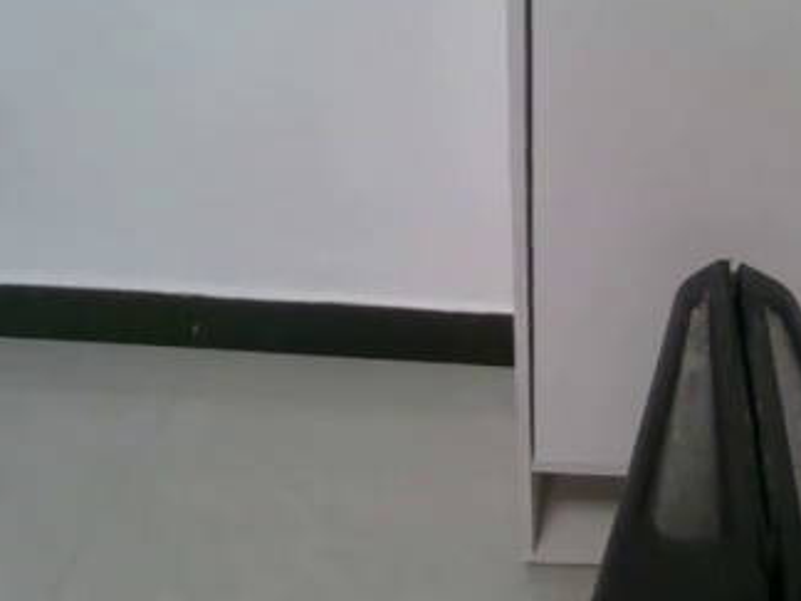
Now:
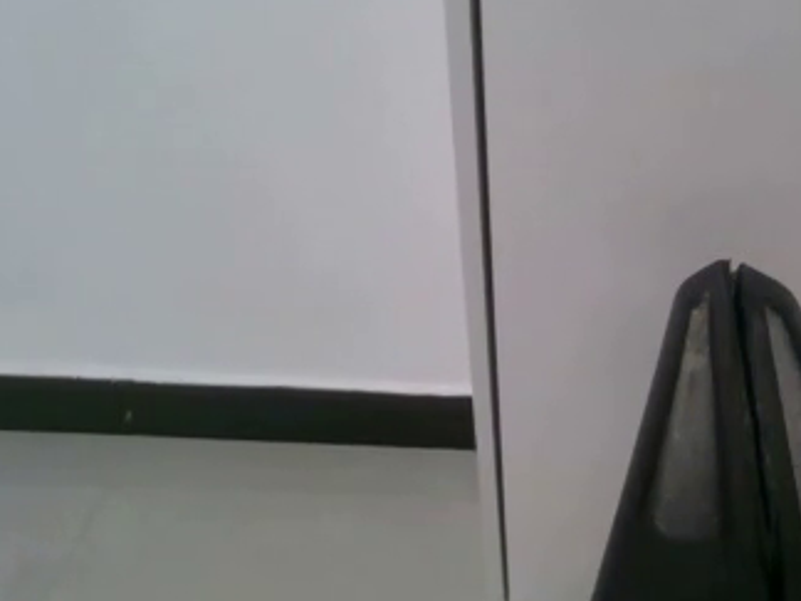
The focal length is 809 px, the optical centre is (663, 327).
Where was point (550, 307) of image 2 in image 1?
[587, 166]
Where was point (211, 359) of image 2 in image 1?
[273, 278]
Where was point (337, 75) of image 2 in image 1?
[396, 18]
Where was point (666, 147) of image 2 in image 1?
[677, 32]
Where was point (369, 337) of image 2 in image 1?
[413, 258]
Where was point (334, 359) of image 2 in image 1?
[381, 278]
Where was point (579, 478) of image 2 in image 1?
[605, 324]
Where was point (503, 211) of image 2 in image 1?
[555, 83]
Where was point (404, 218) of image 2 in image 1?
[447, 148]
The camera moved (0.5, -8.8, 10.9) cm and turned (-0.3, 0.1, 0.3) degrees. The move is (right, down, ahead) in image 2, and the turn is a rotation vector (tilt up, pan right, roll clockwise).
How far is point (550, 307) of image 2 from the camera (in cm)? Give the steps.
Same point in image 1: (587, 166)
Lens distortion: small
With the camera's turn undone = (587, 166) rotated by (0.3, -0.1, -0.3) degrees = (585, 162)
Disparity in y = 162 - 307 = -145 px
Pixels from centre = 162 - 327 = -165 px
Depth = (focal length * move down - pixels from centre * move ahead) / disparity = (809 * (-8.8) - (-165) * 10.9) / (-145) = (-7119.2 - (-1798.5)) / (-145) = -5320.7 / (-145) = 36.7 cm
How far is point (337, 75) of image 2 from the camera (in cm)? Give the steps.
Same point in image 1: (396, 18)
Lens distortion: small
With the camera's turn undone = (396, 18) rotated by (0.3, -0.1, -0.3) degrees = (392, 14)
Disparity in y = 14 - 75 = -61 px
Pixels from centre = 14 - 327 = -313 px
Depth = (focal length * move down - pixels from centre * move ahead) / disparity = (809 * (-8.8) - (-313) * 10.9) / (-61) = (-7119.2 - (-3411.7)) / (-61) = -3707.5 / (-61) = 60.8 cm
